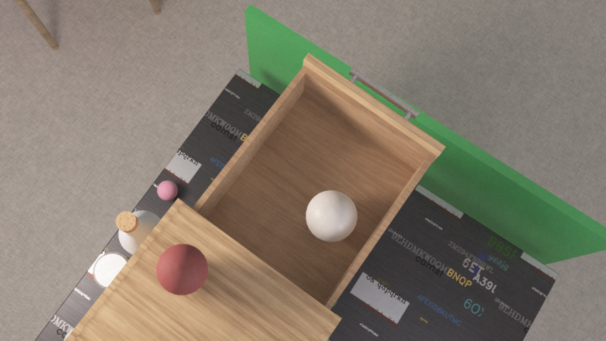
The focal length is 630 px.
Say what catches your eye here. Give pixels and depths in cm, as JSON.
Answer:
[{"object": "ball", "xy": [167, 190], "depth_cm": 121.7}]

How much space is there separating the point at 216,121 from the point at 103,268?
0.381 m

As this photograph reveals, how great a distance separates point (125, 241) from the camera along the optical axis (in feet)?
3.337

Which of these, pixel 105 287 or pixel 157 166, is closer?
pixel 105 287

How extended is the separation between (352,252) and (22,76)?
1770 mm

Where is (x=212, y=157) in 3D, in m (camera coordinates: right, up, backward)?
(-0.185, 0.027, -1.278)

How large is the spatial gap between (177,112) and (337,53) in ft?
2.006

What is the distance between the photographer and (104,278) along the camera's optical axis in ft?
3.576

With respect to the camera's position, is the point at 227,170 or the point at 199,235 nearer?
the point at 199,235

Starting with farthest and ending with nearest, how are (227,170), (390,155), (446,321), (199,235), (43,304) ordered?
(43,304) → (446,321) → (390,155) → (227,170) → (199,235)

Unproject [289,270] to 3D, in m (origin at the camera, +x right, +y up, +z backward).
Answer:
(-0.018, -0.132, -0.827)

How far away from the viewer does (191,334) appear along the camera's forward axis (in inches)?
27.92

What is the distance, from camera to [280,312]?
72.0cm

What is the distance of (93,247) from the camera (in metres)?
2.060

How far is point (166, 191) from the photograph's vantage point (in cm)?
121.7

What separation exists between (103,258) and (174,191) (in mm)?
197

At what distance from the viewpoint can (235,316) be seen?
71.6cm

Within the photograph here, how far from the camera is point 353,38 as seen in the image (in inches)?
90.11
